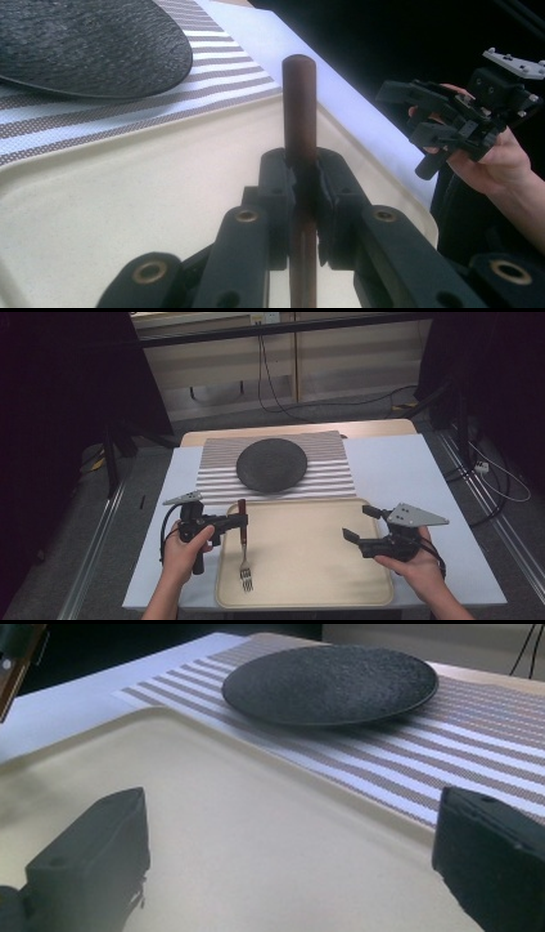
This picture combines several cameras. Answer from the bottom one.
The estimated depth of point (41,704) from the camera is 450 millimeters.
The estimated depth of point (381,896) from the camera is 194 millimeters.
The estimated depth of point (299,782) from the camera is 272 millimeters.
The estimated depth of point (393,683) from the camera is 386 millimeters.
